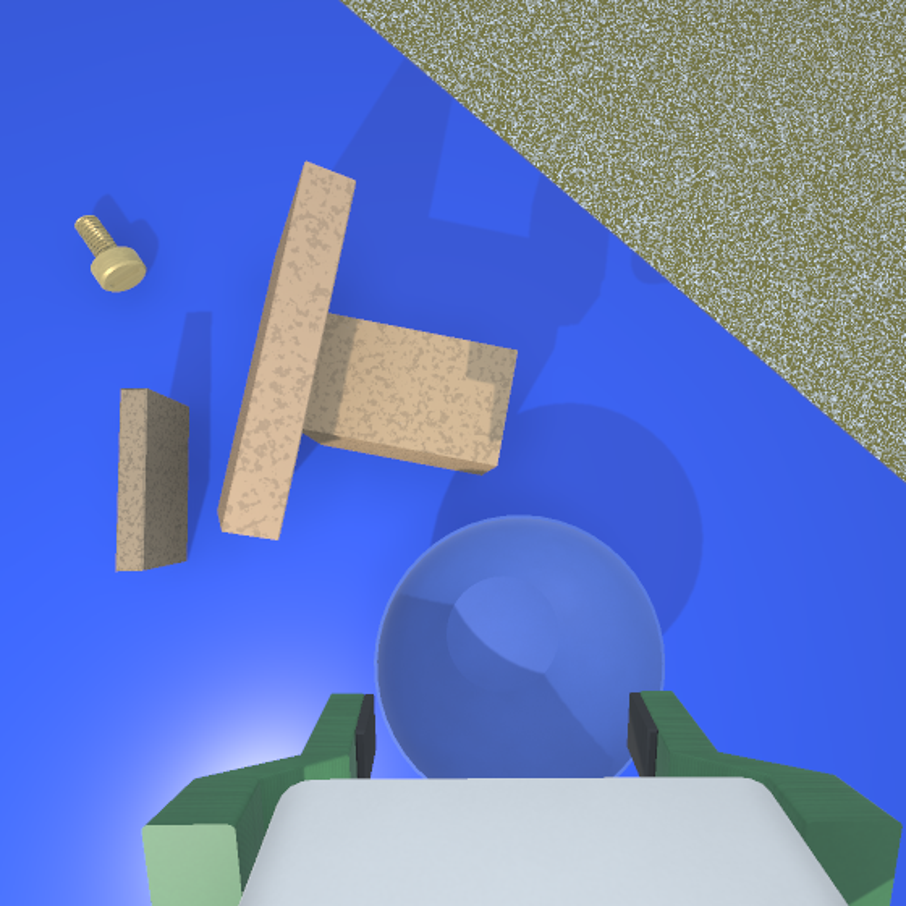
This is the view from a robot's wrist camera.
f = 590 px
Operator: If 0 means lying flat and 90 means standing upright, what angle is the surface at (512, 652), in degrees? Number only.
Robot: 0
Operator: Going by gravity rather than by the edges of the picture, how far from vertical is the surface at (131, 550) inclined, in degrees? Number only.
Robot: 90
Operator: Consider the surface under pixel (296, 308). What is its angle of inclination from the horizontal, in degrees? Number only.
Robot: 20
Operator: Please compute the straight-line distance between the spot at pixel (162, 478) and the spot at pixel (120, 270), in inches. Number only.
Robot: 4
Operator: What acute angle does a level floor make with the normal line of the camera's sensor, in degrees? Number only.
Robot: 84
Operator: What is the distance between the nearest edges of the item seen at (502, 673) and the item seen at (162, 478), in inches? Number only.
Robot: 4
